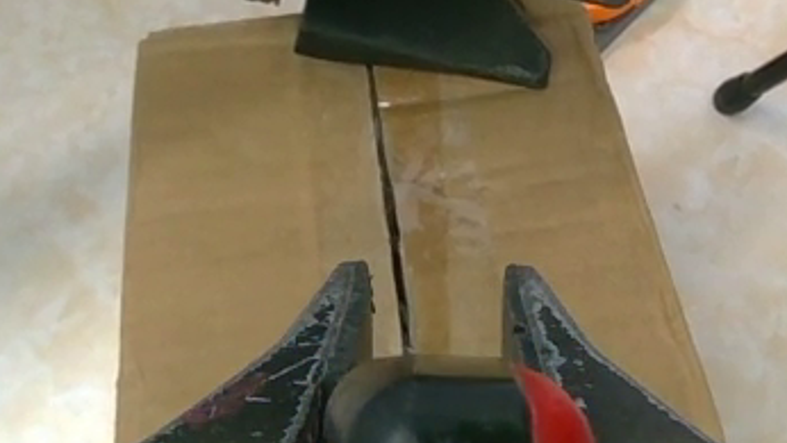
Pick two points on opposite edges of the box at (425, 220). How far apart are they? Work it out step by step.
True span ≈ 14.7 cm
Opposite edges: (127, 225), (648, 217)
Apparent span = √((648 − 127)² + (225 − 217)²) = 521 px
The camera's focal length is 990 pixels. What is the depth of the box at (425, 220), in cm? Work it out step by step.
Depth = focal length × true span / apparent span = 990 × 14.7 / 521 = 27.9 cm
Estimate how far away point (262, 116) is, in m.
0.300
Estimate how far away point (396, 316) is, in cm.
26.0
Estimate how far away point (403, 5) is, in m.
0.309
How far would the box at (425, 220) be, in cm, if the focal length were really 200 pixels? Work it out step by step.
Depth = focal length × true span / apparent span = 200 × 14.7 / 521 = 5.6 cm
